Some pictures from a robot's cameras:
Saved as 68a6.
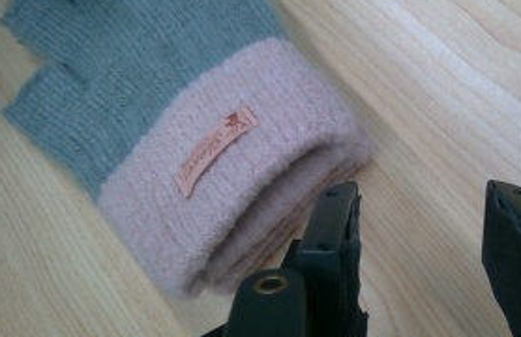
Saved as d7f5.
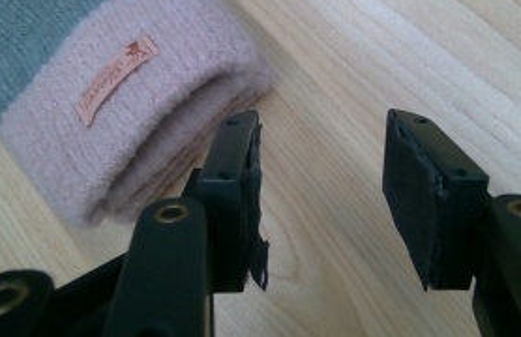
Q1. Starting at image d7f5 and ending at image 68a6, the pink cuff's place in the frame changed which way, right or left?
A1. right

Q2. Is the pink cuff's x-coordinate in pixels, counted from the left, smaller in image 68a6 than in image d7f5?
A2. no

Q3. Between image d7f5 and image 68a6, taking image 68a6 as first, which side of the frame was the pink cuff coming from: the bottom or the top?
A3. the bottom

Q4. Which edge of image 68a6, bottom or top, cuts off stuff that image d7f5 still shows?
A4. bottom

